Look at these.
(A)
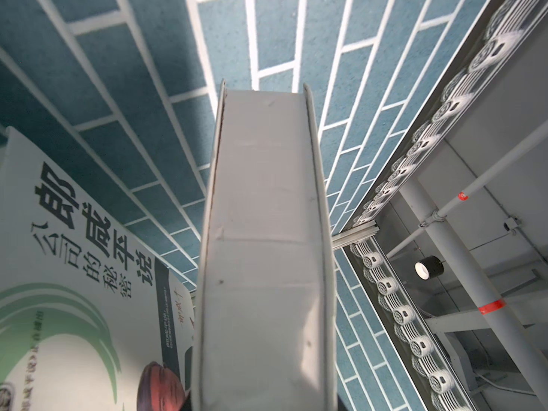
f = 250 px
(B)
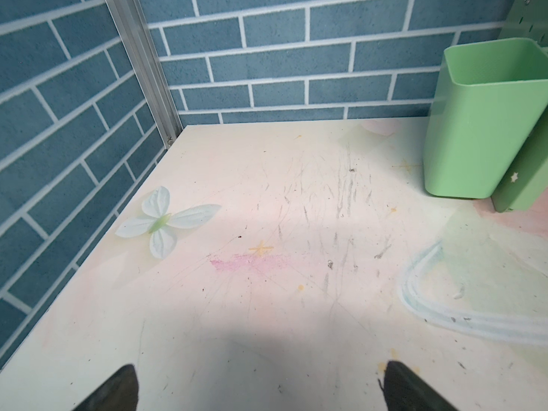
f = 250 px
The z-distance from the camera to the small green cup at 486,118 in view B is 20.2 cm.
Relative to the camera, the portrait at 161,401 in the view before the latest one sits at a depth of 17.8 cm.
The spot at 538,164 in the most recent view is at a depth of 21.2 cm.
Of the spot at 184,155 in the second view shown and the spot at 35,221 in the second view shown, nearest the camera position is the spot at 35,221 in the second view shown.
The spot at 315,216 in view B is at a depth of 27.0 cm.
